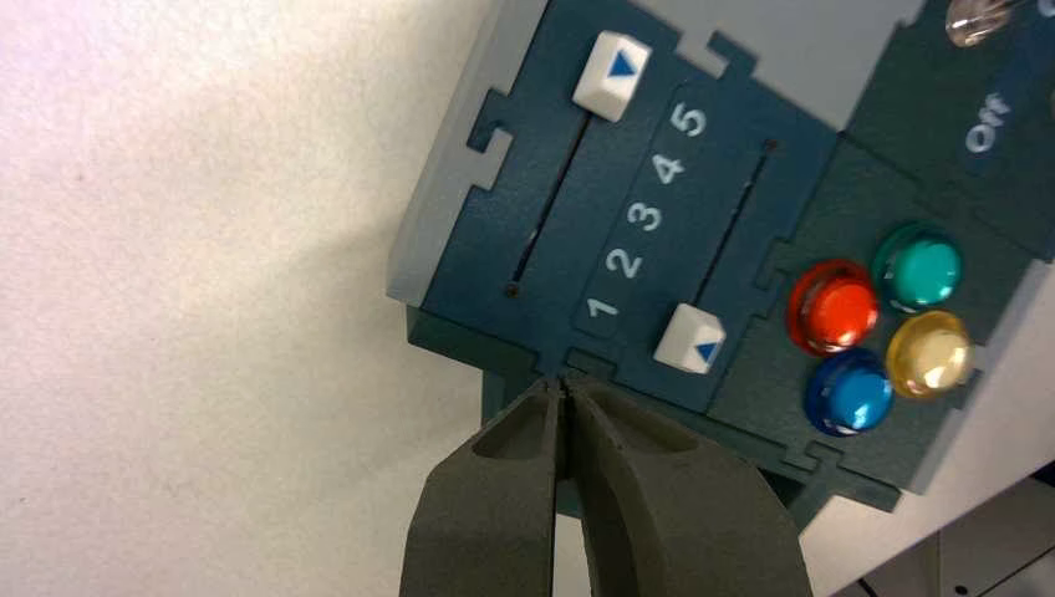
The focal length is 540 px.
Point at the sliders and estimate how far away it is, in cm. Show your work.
Location: (688, 340)
Edges: (677, 370), (705, 311)
Size in the image = √((705 - 677)² + (370 - 311)²) = 65 px
Physical size ≈ 2.0 cm
Distance from the camera = focal length · physical size / size in the image = 540 · 2.0 / 65 = 16.6 cm
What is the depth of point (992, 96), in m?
0.18
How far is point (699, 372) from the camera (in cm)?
16.8
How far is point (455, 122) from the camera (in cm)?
14.6
